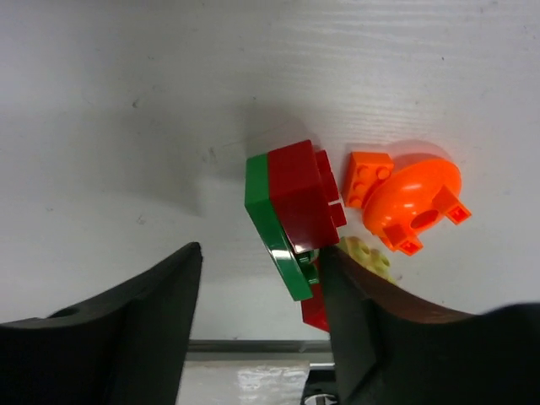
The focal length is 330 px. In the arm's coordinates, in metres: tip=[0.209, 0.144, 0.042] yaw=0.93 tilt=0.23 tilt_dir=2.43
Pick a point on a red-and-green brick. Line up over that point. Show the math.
Red-and-green brick: at (295, 211)
Where the gripper would land: (260, 218)
Gap right in the image ≈ 0.014 m
Gap up in the image ≈ 0.032 m
Image right, in the arm's axes = (cos(yaw), sin(yaw)) = (cos(0.93), sin(0.93)) = (0.598, 0.802)
Image up, in the arm's axes = (-sin(yaw), cos(yaw)) = (-0.802, 0.598)
Move = gap right × image right + gap up × image up = 0.014 × (0.598, 0.802) + 0.032 × (-0.802, 0.598) = (-0.017, 0.030) m
Target = tip + move = (0.209, 0.144) + (-0.017, 0.030) = (0.192, 0.174) m
Distance to move = √((-0.017)² + 0.030²) = 0.034 m
Already lined up (within 0.02 m)? 0.034 ≥ 0.02, so no
